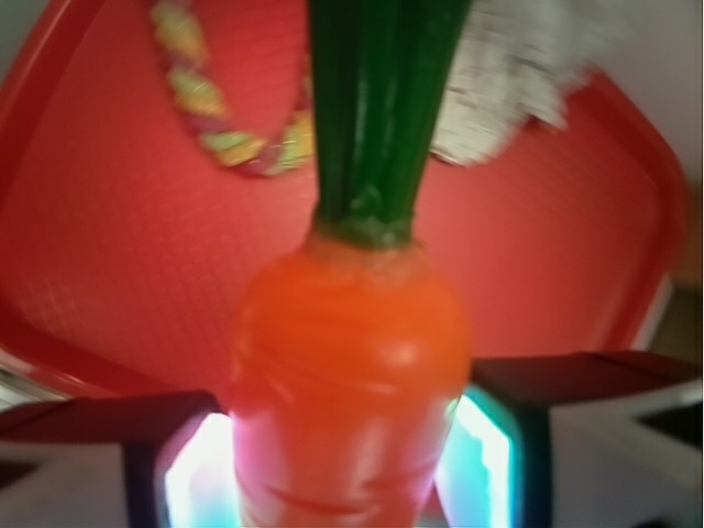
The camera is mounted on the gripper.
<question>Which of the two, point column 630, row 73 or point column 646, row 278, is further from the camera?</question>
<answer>point column 646, row 278</answer>
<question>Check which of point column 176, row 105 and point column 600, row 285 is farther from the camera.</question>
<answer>point column 600, row 285</answer>
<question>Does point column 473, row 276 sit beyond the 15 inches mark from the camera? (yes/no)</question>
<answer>no</answer>
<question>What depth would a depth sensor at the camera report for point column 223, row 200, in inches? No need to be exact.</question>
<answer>7</answer>
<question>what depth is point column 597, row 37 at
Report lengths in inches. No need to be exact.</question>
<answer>7</answer>
